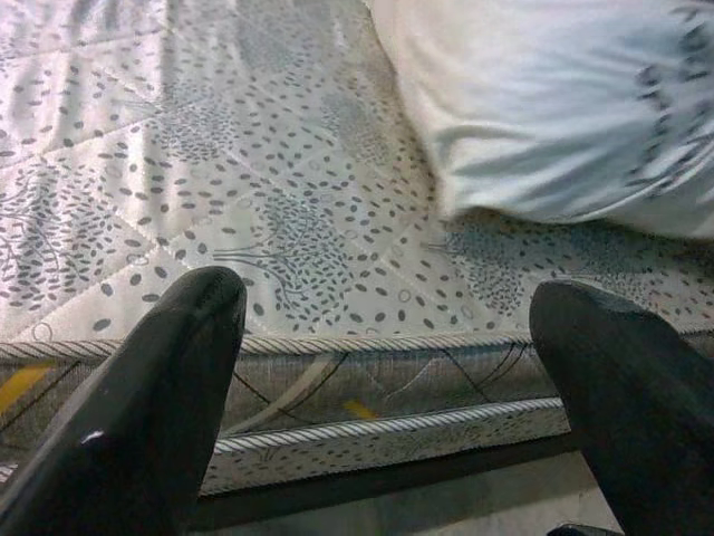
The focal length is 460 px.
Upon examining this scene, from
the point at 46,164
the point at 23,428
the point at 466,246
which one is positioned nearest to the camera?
the point at 23,428

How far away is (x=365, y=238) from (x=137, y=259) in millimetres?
149

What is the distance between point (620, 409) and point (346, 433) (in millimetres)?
250

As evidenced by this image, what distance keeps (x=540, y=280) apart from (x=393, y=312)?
0.481 ft

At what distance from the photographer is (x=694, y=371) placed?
0.06 metres

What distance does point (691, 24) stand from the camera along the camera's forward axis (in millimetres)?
294

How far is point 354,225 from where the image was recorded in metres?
0.33

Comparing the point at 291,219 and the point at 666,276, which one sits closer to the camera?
the point at 291,219

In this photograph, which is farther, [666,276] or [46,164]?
[666,276]

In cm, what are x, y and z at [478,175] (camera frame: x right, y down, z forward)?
(8.1, -6.3, 31.8)

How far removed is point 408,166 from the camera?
0.42 meters

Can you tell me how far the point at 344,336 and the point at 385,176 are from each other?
169mm

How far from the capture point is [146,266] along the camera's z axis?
253 millimetres

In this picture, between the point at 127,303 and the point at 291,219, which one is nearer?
the point at 127,303

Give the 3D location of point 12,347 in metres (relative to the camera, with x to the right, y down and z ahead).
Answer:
(-0.160, 0.038, 0.206)

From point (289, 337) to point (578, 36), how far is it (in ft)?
0.94

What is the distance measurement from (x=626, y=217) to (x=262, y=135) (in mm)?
282

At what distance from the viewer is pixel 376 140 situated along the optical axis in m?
0.43

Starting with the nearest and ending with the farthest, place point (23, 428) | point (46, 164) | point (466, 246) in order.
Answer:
point (23, 428) → point (46, 164) → point (466, 246)

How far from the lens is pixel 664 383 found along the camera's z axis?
2.46 inches

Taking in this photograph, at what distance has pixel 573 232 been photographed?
1.405 ft

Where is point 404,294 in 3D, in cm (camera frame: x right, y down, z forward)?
(2.8, 1.9, 30.7)

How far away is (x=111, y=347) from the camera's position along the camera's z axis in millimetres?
221
